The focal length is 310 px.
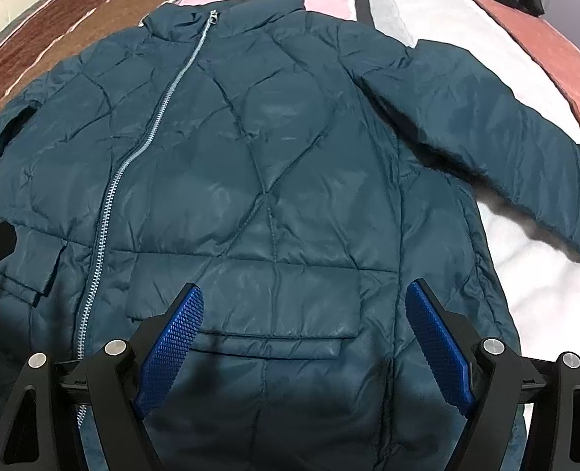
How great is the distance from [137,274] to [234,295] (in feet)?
0.199

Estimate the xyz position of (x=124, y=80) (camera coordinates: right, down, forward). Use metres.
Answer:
(-0.185, -0.163, 0.264)

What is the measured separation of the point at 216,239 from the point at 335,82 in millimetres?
173

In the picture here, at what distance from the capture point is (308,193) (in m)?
0.189

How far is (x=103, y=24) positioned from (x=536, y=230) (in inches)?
30.39

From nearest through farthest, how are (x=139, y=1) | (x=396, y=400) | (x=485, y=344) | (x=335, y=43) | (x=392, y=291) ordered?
(x=485, y=344) → (x=396, y=400) → (x=392, y=291) → (x=335, y=43) → (x=139, y=1)

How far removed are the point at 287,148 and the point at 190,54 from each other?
0.195 m

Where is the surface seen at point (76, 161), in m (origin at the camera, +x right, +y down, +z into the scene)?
(-0.180, -0.057, 0.202)

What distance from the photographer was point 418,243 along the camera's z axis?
0.560 ft

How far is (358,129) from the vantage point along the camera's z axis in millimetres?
215

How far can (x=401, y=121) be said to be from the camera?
206mm

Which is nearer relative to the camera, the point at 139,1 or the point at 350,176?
the point at 350,176

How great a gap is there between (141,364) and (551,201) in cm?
27.5

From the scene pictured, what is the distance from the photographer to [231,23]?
0.307m

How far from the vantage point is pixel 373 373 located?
0.454ft

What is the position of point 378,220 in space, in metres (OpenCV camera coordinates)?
(0.054, -0.009, 0.181)

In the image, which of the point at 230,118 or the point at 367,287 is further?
the point at 230,118

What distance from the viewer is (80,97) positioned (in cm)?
25.4

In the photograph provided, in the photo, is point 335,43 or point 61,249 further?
point 335,43

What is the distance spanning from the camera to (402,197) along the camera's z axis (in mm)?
188

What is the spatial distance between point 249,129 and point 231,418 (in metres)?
0.190

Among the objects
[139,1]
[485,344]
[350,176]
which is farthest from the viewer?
[139,1]

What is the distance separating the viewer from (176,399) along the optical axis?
0.444ft
